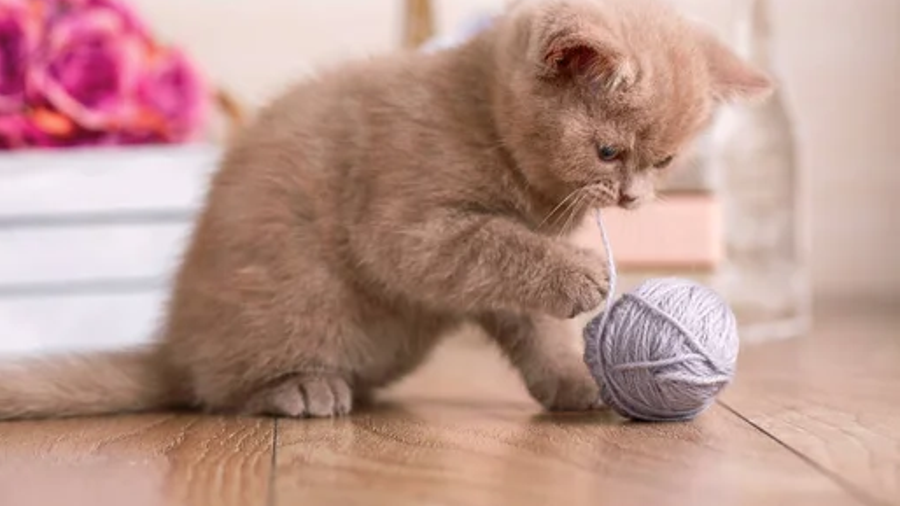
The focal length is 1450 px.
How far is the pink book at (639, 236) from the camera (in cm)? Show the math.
Endpoints: (575, 236), (722, 236)
True size ~ 21.5 cm
Apparent size = 722 - 575 = 147 px
Depth = focal length * true size / apparent size = 1450 * 21.5 / 147 = 212.1 cm
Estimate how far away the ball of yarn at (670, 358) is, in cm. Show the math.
Endpoints: (583, 349), (738, 349)
True size ~ 13.8 cm
Apparent size = 738 - 583 = 155 px
Depth = focal length * true size / apparent size = 1450 * 13.8 / 155 = 129.1 cm
